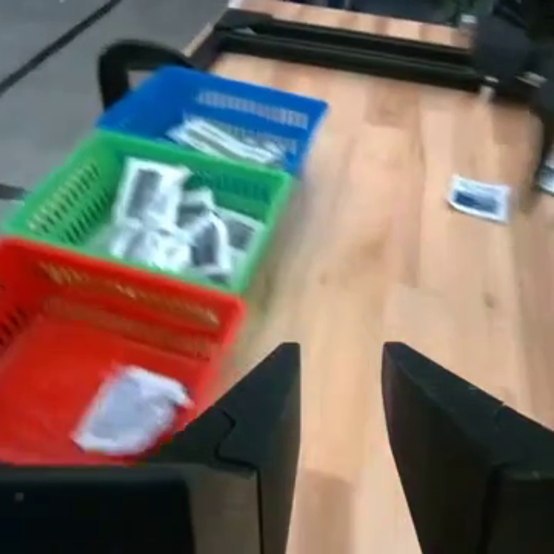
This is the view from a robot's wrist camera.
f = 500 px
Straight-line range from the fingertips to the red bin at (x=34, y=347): 25 centimeters.
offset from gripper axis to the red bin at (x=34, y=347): 17 centimeters left / 8 centimeters down.
